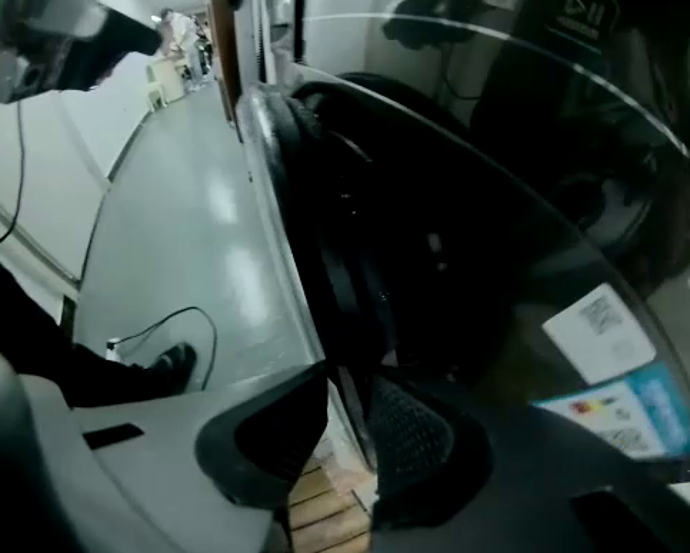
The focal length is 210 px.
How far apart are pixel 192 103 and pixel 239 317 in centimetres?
351.8

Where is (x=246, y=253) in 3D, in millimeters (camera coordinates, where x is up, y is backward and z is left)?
(95, -886, 425)

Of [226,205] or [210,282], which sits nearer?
[210,282]

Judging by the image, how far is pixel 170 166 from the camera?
1.302 m

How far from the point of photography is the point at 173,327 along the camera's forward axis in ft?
2.302

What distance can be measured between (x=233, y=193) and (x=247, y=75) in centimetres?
63.3

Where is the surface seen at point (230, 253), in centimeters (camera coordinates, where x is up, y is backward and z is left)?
(9.6, -88.5, 50.1)

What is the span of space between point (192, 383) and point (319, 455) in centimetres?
46.3

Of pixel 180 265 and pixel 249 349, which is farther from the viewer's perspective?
pixel 180 265

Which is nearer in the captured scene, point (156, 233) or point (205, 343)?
point (205, 343)

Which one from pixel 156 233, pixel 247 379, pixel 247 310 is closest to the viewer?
pixel 247 379

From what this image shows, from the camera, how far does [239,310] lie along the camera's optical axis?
749 millimetres

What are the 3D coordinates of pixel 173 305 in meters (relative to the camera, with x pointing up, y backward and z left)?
(-0.124, -0.751, 0.693)

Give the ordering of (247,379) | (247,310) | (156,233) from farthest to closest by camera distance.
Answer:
(156,233) → (247,310) → (247,379)

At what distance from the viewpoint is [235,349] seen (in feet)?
2.219

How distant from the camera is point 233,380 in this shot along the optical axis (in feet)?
2.041

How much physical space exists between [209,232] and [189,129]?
1.752 metres

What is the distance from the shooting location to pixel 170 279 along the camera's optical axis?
0.813 meters

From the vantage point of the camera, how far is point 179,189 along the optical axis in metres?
1.141

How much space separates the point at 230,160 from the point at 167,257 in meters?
0.818

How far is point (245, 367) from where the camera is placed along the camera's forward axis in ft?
2.123

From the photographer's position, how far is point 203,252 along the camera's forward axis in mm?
889

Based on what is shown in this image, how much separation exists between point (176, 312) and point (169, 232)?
0.506m
